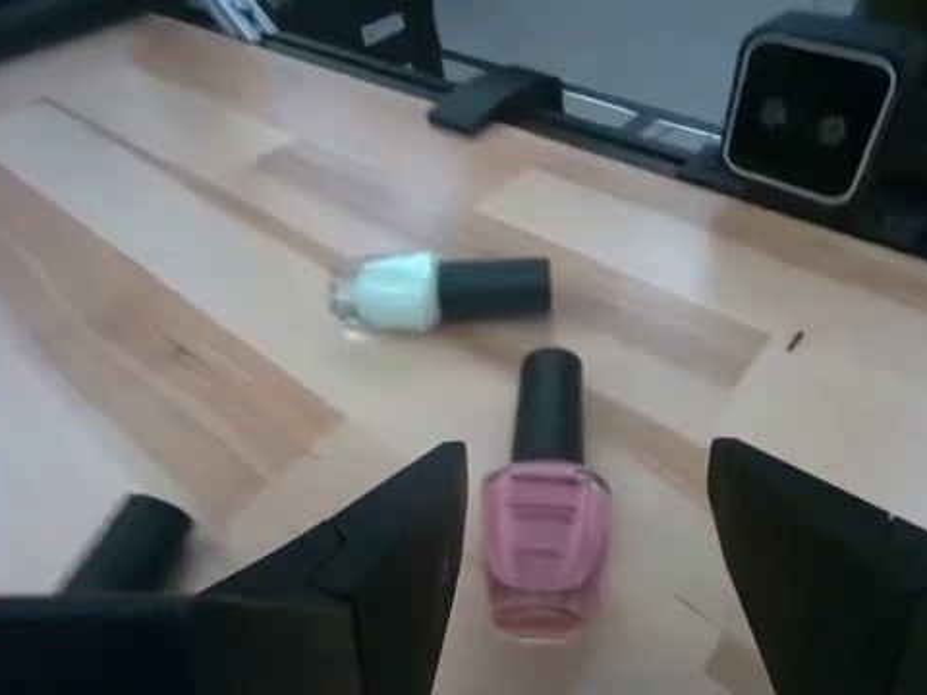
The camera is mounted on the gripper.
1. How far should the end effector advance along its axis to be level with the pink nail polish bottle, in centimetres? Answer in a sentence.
The forward distance from the fingertips along the gripper's axis to the pink nail polish bottle is 0.6 cm.
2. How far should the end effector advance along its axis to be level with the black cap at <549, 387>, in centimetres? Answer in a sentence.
The forward distance from the fingertips along the gripper's axis to the black cap at <549, 387> is 3.5 cm.
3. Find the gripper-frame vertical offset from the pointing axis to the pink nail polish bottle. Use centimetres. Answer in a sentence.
In the gripper frame, the vertical correction needed to align with the pink nail polish bottle is 1.1 cm down.
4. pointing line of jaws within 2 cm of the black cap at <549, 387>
Yes
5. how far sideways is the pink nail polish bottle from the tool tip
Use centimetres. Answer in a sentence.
I need to move sideways to line up with the pink nail polish bottle, and the move is 0.9 cm to the left.
